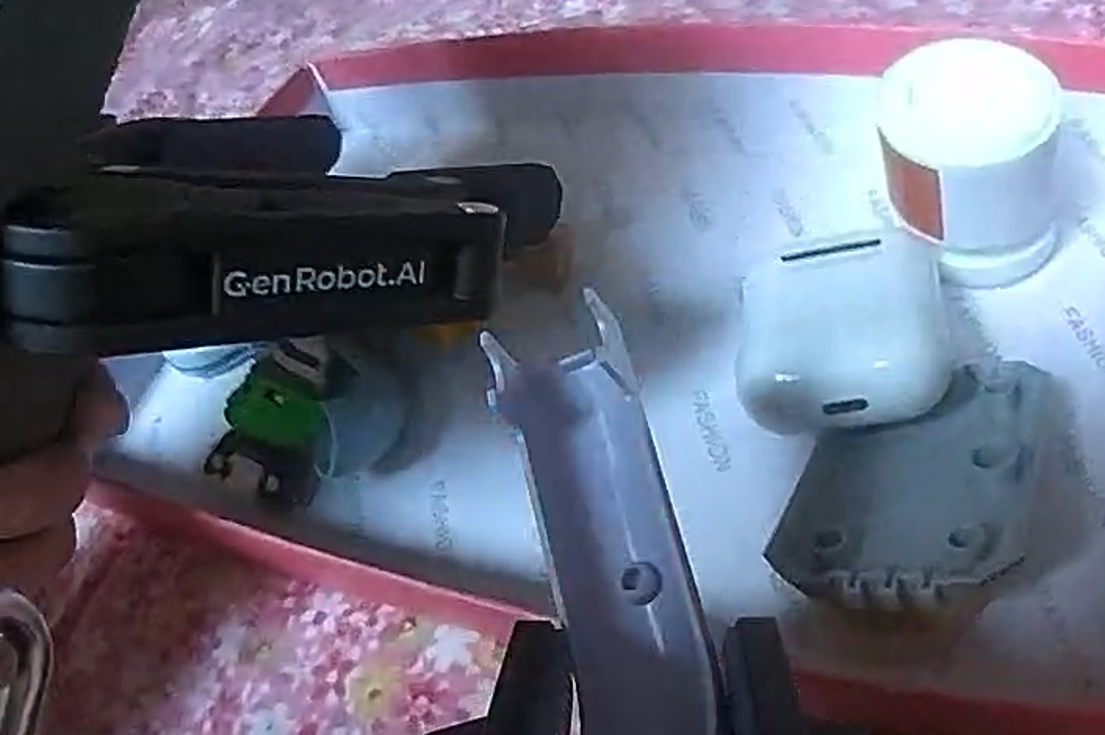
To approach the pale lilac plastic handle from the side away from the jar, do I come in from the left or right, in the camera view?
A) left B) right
A)
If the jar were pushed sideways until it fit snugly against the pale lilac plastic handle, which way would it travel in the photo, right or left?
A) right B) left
B)
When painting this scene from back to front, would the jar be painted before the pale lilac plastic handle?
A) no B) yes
B)
